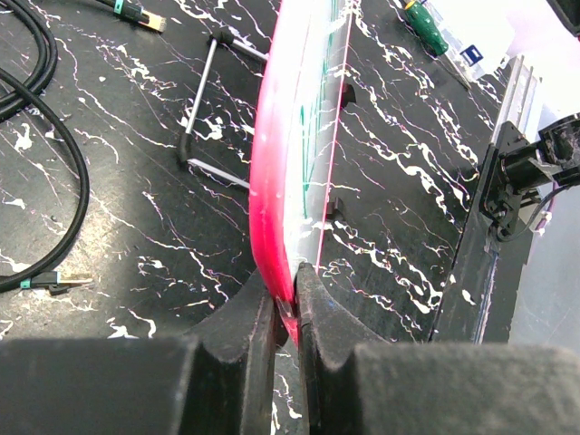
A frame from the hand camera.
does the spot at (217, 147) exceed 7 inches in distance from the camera yes
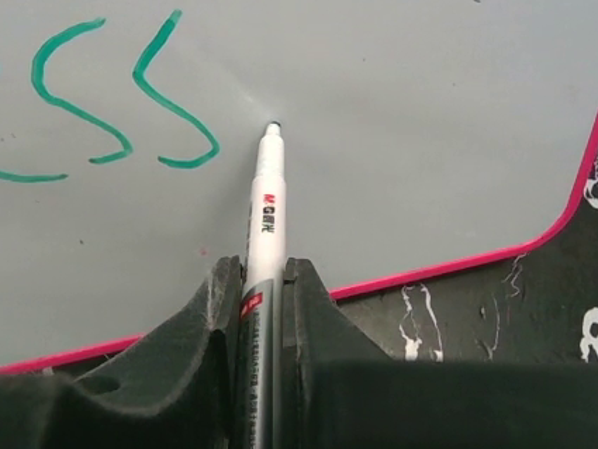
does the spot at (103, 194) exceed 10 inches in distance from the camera no
